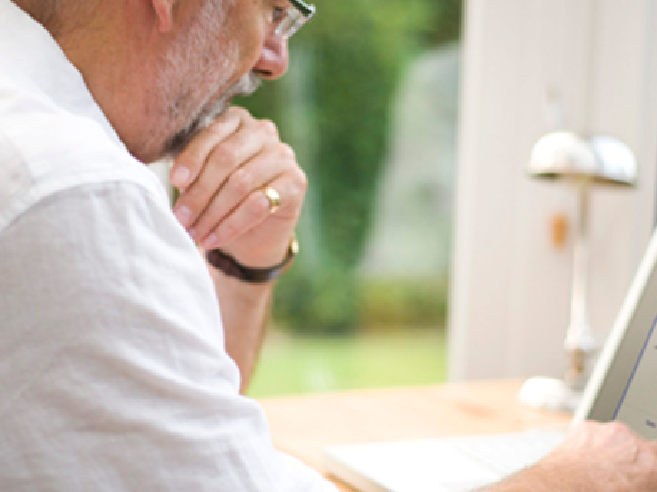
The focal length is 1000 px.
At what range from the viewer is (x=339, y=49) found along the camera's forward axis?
1945 mm

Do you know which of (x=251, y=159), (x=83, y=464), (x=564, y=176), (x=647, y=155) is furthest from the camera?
(x=647, y=155)

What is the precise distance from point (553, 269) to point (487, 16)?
0.53m

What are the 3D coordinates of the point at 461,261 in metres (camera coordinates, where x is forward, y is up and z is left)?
(2.03, -0.03, -0.27)

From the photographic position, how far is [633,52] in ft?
6.20

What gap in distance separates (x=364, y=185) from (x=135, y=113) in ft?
3.95

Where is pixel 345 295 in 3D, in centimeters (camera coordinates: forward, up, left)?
(205, -10, -4)

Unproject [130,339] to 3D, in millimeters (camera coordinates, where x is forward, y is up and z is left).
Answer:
(606, -56, 118)

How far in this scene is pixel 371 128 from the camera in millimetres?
2019

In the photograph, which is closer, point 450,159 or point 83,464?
point 83,464

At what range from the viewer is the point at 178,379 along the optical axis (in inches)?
24.5

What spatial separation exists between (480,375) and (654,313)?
36.6 inches

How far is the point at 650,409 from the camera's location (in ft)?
3.62

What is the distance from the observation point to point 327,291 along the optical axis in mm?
2034

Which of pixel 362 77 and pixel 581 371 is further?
pixel 362 77

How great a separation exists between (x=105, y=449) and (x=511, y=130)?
1514 mm

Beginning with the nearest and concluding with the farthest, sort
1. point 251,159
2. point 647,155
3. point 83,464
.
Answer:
point 83,464
point 251,159
point 647,155

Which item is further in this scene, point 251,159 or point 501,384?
point 501,384

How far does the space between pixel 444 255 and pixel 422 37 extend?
1.50 ft

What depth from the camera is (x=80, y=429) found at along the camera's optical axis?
60 cm

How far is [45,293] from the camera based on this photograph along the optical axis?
0.59 meters

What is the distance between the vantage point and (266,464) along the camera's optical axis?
2.16ft

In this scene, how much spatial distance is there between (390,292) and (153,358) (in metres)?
1.49
